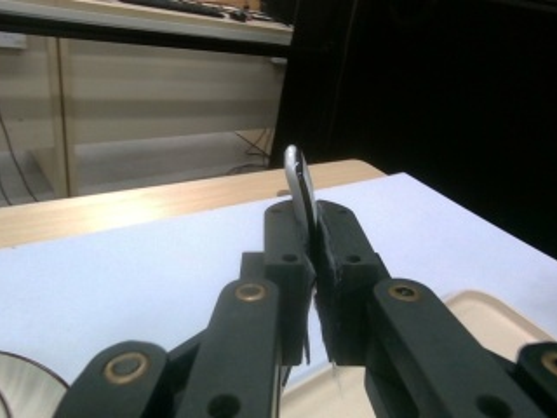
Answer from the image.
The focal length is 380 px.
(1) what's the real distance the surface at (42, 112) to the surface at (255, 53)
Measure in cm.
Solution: 72.0cm
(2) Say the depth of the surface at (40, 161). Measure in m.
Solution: 1.375m
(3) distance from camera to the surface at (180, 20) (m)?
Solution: 1.244m
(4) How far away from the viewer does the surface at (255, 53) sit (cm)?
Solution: 117.8cm
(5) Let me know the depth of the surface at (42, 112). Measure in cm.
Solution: 121.2cm
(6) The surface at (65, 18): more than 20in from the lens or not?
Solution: Yes
